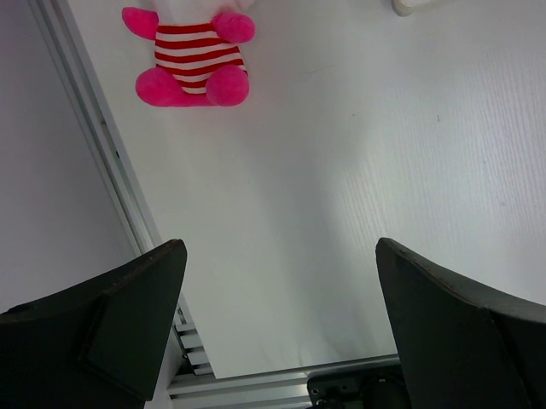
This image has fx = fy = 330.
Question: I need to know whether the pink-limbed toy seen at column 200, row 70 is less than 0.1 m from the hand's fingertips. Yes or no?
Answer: no

